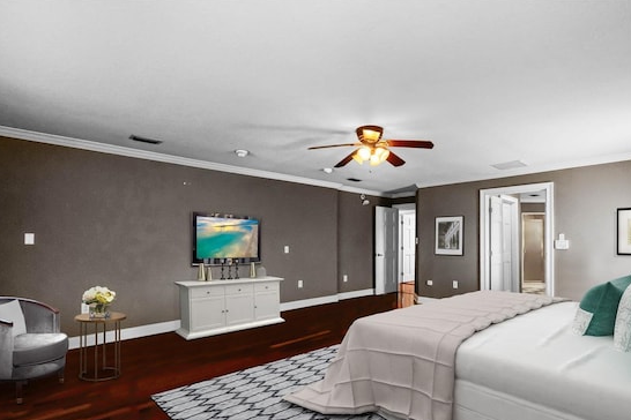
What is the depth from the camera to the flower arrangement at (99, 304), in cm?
324.6
